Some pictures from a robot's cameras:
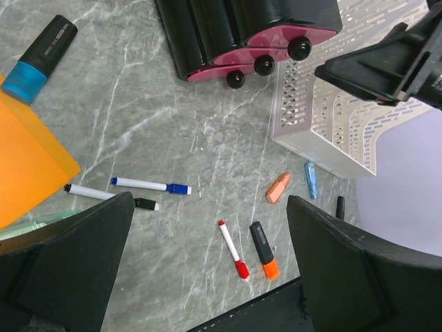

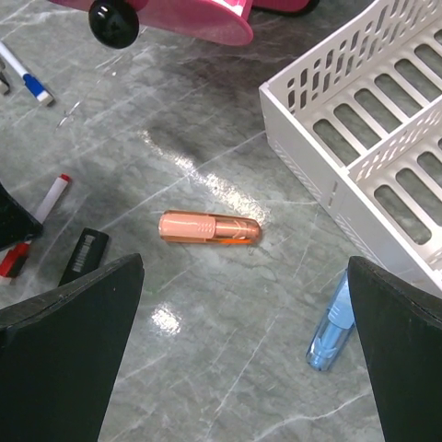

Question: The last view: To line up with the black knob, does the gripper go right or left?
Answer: left

